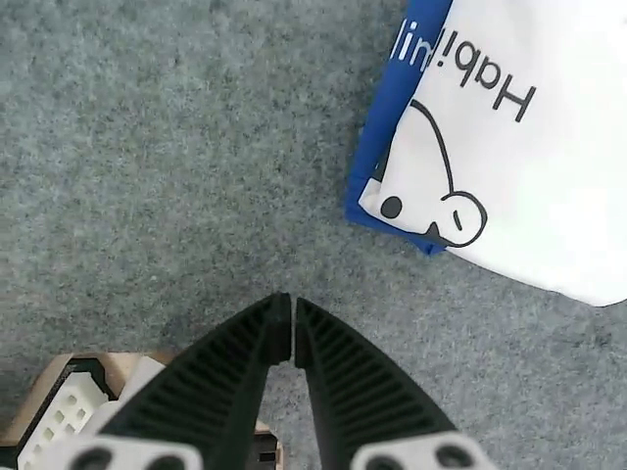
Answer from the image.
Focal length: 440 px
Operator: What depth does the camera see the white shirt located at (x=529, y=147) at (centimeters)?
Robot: ~22.1 centimeters.
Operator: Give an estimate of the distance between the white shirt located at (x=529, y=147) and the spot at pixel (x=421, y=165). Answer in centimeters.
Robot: ~5.8 centimeters.
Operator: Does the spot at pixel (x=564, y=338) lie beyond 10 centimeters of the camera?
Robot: Yep.
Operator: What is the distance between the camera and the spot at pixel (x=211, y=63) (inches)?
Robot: ~8.6 inches.
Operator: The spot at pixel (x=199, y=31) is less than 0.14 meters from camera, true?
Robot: Nope.
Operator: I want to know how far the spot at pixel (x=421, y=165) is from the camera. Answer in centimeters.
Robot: ~21.1 centimeters.
